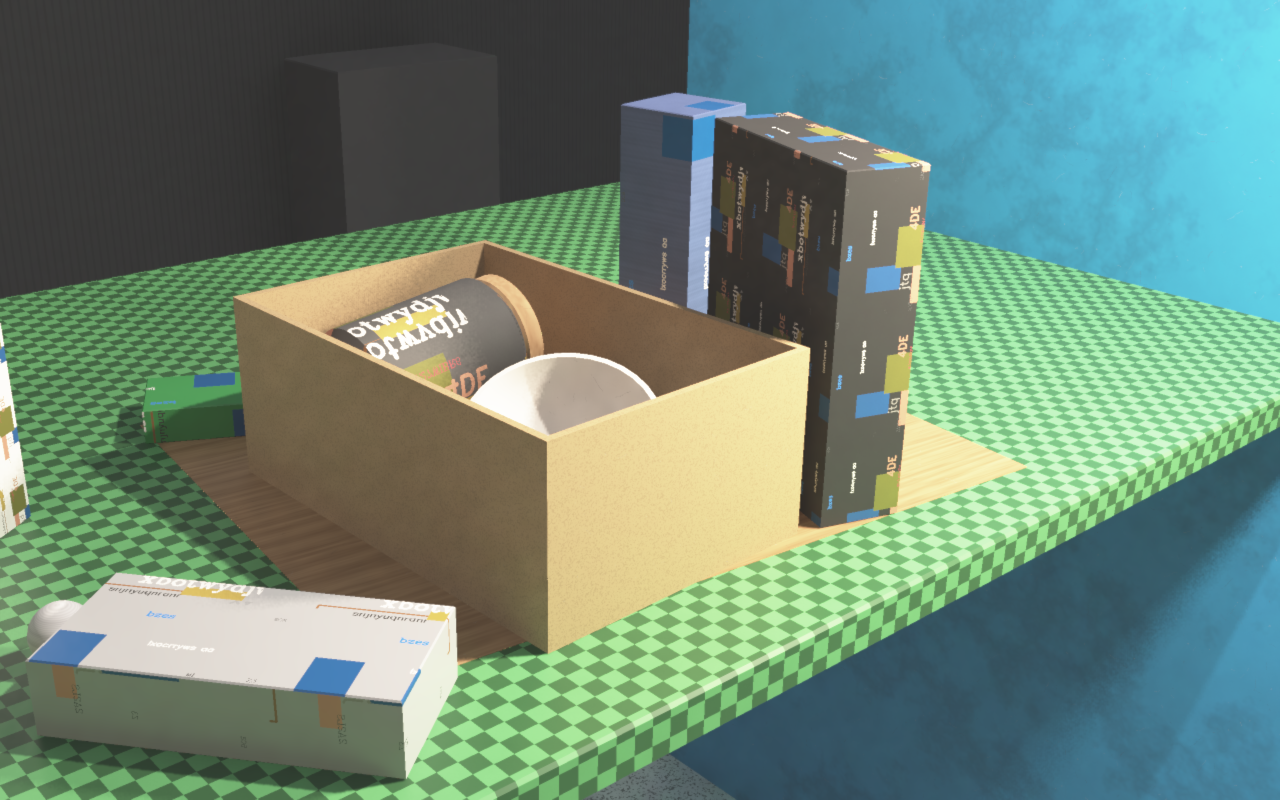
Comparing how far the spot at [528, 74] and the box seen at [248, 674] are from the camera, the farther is the spot at [528, 74].
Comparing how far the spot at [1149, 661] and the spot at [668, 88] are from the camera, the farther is the spot at [668, 88].
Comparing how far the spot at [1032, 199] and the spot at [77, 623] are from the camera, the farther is the spot at [1032, 199].
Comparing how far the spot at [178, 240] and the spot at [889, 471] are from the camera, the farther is the spot at [178, 240].
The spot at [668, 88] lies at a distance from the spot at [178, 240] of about 207 centimeters.
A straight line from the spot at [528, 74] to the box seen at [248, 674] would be 406 centimeters long.
